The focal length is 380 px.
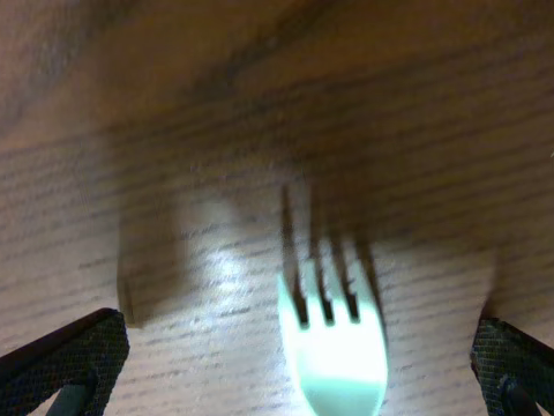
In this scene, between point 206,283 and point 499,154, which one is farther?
point 206,283

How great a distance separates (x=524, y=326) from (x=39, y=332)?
0.432 feet

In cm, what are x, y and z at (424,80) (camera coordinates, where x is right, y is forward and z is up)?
(2.9, 7.3, 2.5)

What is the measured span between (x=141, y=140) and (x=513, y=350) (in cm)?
9.2

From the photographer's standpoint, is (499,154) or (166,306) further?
(166,306)

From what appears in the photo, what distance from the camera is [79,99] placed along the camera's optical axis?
0.083m

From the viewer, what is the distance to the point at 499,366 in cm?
8.1

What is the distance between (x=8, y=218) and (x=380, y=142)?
0.092m

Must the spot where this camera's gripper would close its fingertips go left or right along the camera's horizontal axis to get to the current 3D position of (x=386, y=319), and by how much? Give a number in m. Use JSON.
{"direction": "right", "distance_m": 0.023}

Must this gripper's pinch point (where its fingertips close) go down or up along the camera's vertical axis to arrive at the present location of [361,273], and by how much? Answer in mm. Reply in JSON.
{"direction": "up", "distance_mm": 19}

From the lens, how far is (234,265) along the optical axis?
94 millimetres

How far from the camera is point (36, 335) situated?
11.1cm

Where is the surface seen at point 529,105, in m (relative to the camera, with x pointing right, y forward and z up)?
(0.051, 0.072, 0.021)

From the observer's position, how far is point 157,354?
0.108 metres

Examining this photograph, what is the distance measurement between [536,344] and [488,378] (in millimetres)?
18

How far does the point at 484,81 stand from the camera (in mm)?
71

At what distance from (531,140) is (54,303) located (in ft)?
0.408

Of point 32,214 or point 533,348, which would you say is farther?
point 32,214

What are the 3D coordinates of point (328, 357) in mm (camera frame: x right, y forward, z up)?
(14, 101, -41)

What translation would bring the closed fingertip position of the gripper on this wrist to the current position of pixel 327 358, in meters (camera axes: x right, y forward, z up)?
(0.009, 0.007, -0.007)

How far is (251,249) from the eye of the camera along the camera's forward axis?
0.301 ft

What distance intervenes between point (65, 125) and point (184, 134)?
0.027 metres

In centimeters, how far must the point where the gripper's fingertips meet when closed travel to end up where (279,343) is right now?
0.8

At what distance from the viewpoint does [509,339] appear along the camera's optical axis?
77 millimetres

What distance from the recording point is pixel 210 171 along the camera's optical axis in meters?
0.085
